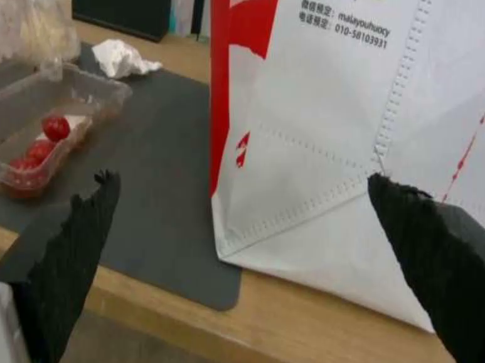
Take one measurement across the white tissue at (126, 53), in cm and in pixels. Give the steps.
Real span ~ 5.2 cm
Edges: (125, 42), (129, 74)
Apparent span = sqrt((129 - 125)**2 + (74 - 42)**2) = 32 px
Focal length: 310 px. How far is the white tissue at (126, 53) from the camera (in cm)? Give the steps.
Depth = focal length * real span / apparent span = 310 * 5.2 / 32 = 50.4 cm
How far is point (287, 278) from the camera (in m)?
0.257
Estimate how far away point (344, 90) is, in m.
0.199
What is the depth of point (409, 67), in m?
0.188
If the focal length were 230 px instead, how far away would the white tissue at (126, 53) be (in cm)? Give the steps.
Depth = focal length * real span / apparent span = 230 * 5.2 / 32 = 37.4 cm
